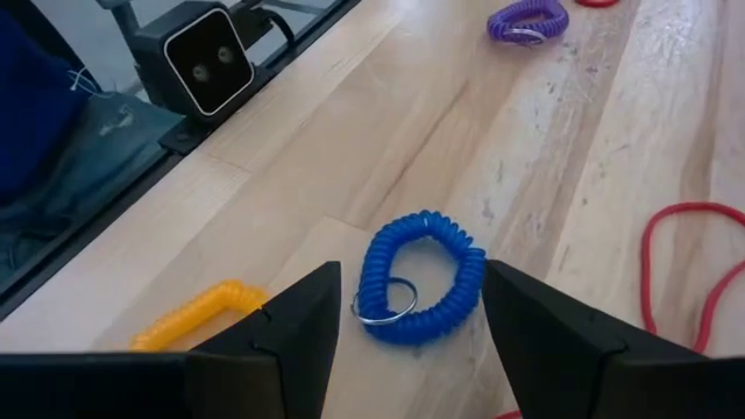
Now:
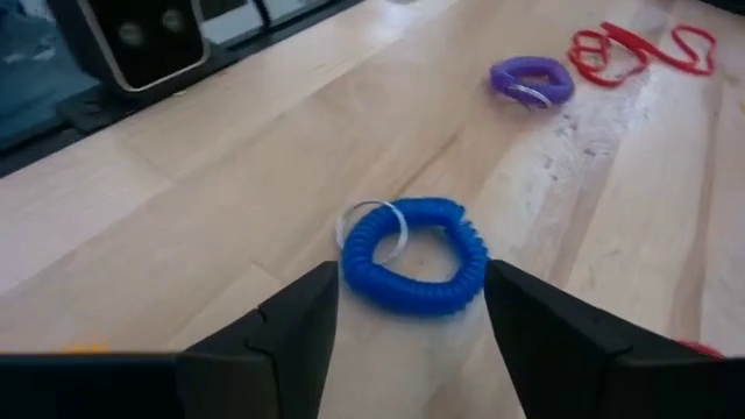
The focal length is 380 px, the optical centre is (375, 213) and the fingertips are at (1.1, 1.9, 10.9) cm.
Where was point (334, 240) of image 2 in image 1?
[381, 185]
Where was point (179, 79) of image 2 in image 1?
[237, 99]
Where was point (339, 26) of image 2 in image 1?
[348, 24]
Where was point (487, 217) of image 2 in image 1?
[503, 144]
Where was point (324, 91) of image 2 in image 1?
[347, 80]
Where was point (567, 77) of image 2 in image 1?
[560, 9]
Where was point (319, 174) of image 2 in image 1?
[358, 142]
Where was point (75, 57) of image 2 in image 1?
[165, 103]
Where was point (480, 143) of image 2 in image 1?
[488, 86]
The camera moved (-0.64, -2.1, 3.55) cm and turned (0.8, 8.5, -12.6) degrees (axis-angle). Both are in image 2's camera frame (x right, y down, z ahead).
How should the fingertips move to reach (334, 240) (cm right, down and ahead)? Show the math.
Same point in image 1: (381, 185)
Lens distortion: small
With the camera's turn undone = (381, 185) rotated by (-0.8, -8.5, 12.6) degrees = (330, 186)
Parallax in y = 186 - 240 = -54 px
Pixels from centre = 186 - 213 = -27 px
Depth = (focal length * move down - pixels from centre * move ahead) / parallax = (380 * (-2.1) - (-27) * 3.55) / (-54) = (-798 - (-95.85)) / (-54) = -702.15 / (-54) = 13.0 cm
Right of the camera = (x - centre x) * depth / focal length = (334 - 375) * 13.0 / 380 = -1.4 cm
Down from the camera = (y - centre y) * depth / focal length = (240 - 213) * 13.0 / 380 = 0.9 cm
From the fingertips = (right, down, depth) - fingertips = (-1.4, 0.9, 13.0) - (1.1, 1.9, 10.9) = (-2.5, -1.0, 2.1) cm
Between the fingers? no
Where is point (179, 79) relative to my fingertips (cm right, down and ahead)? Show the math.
Same point in image 1: (237, 99)
Lens distortion: small
With the camera's turn undone = (237, 99) rotated by (-0.8, -8.5, 12.6) degrees = (201, 62)
Parallax in x = 201 - 179 = 22 px
Pixels from centre = 201 - 375 = -174 px
Depth = (focal length * move right - pixels from centre * move ahead) / parallax = (380 * (-0.64) - (-174) * 3.55) / 22 = (-243.2 - (-617.7)) / 22 = 374.5 / 22 = 17.0 cm
Right of the camera = (x - centre x) * depth / focal length = (179 - 375) * 17.0 / 380 = -8.8 cm
Down from the camera = (y - centre y) * depth / focal length = (79 - 213) * 17.0 / 380 = -6.0 cm
From the fingertips = (right, down, depth) - fingertips = (-8.8, -6.0, 17.0) - (1.1, 1.9, 10.9) = (-9.9, -7.9, 6.1) cm
Between the fingers? no
